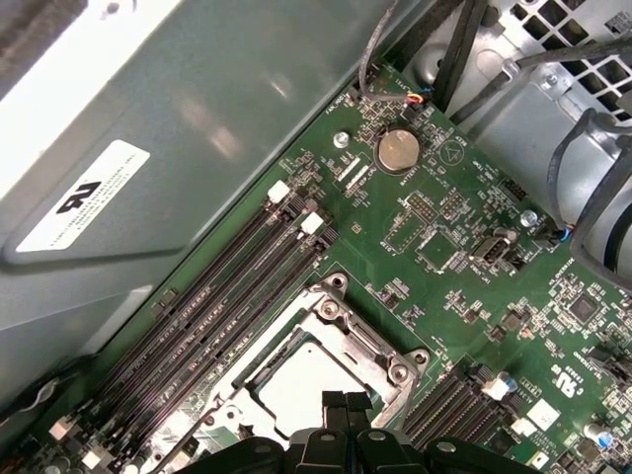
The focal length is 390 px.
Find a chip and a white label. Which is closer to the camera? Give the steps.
Chip: pixel (585, 308), depth ≈ 19.4 cm
White label: pixel (89, 197), depth ≈ 8.3 cm
Compare the depths: 8.3 < 19.4
Closer to the camera: white label
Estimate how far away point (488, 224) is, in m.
0.19
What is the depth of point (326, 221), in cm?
19.1
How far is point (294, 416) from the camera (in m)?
0.19
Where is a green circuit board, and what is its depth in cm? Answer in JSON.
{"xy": [411, 227], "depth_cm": 19.3}
